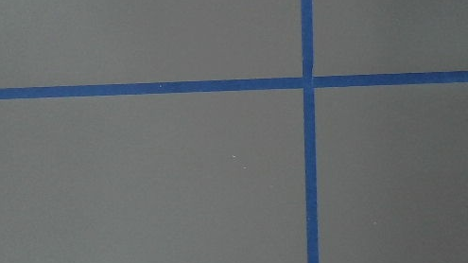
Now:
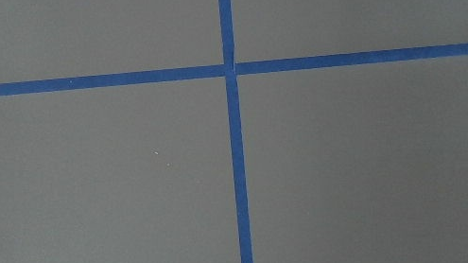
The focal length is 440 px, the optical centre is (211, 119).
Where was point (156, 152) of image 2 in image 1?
[235, 155]
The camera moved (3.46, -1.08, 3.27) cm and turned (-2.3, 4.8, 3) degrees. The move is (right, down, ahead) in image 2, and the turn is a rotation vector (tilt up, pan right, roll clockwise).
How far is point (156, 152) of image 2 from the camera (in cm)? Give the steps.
Match in image 1: (235, 155)
Lens distortion: small
With the camera's turn undone = (235, 155) rotated by (2.3, -4.8, -3) degrees = (199, 137)
Parallax in x = 199 - 156 = 43 px
Pixels from centre = 199 - 211 = -12 px
Depth = (focal length * move right - pixels from centre * move ahead) / parallax = (440 * 3.46 - (-12) * 3.27) / 43 = (1522.4 - (-39.24)) / 43 = 1561.64 / 43 = 36.3 cm
